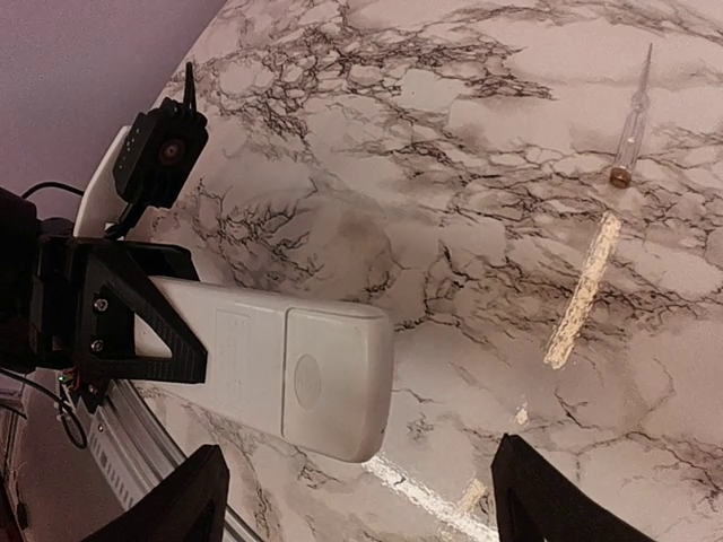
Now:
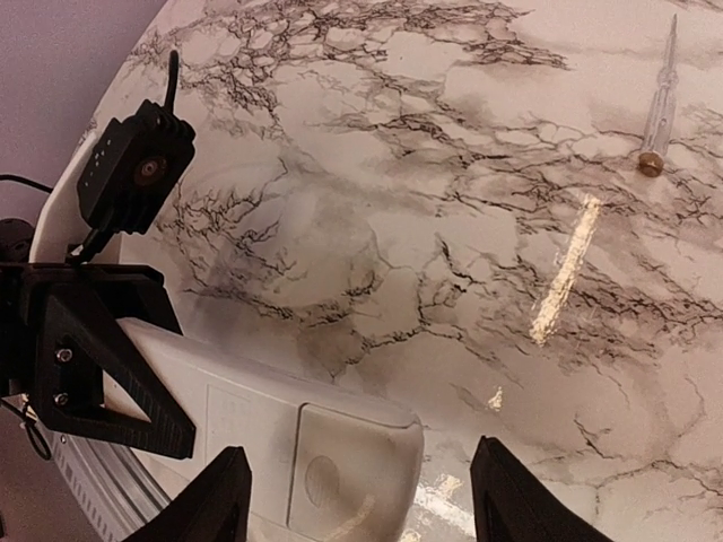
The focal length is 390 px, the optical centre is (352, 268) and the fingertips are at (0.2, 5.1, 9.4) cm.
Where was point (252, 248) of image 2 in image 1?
[286, 254]
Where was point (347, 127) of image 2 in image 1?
[367, 152]
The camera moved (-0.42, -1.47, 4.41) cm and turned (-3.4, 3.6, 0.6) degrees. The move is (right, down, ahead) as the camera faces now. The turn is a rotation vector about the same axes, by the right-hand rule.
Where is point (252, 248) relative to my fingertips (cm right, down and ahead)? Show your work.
In image 1: (286, 254)
Lens distortion: small
With the camera's turn undone = (286, 254) rotated by (3.4, -3.6, -0.6) degrees = (260, 231)
Shift in y = 231 - 248 = -17 px
Pixels from centre = 231 - 268 = -37 px
Depth = (focal length * move down - pixels from centre * move ahead) / shift = (390 * (-1.47) - (-37) * 4.41) / (-17) = (-573.3 - (-163.17)) / (-17) = -410.13 / (-17) = 24.1 cm
Right of the camera = (x - centre x) * depth / focal length = (252 - 352) * 24.1 / 390 = -6.2 cm
Down from the camera = (y - centre y) * depth / focal length = (248 - 268) * 24.1 / 390 = -1.2 cm
Offset = (right, down, depth) - fingertips = (-6.2, -1.2, 24.1) - (0.2, 5.1, 9.4) = (-6.4, -6.3, 14.7) cm
Is that point where the fingertips would close? no
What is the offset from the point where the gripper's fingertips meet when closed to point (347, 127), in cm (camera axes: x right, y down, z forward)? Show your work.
In image 1: (367, 152)
Lens distortion: small
With the camera's turn undone = (367, 152) rotated by (3.4, -3.6, -0.6) degrees = (341, 126)
Shift in x = 341 - 347 = -6 px, too small to triangulate
Estimated depth ~ 24.0 cm
Right of the camera ~ -0.3 cm
Down from the camera ~ -9.1 cm
Offset = (right, down, depth) - fingertips = (-0.3, -9.1, 24.0) - (0.2, 5.1, 9.4) = (-0.5, -14.2, 14.6) cm
Is that point where the fingertips would close? no
